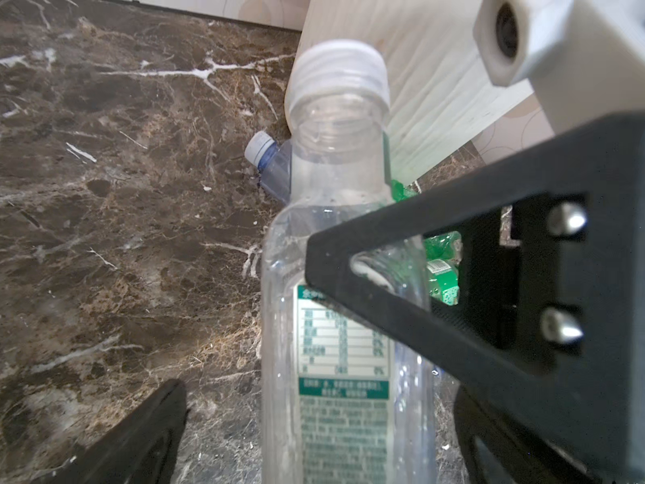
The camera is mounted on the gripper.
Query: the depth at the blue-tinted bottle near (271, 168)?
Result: ~0.260 m
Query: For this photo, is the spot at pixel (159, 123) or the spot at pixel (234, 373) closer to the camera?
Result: The spot at pixel (234, 373)
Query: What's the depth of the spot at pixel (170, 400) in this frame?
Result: ~0.084 m
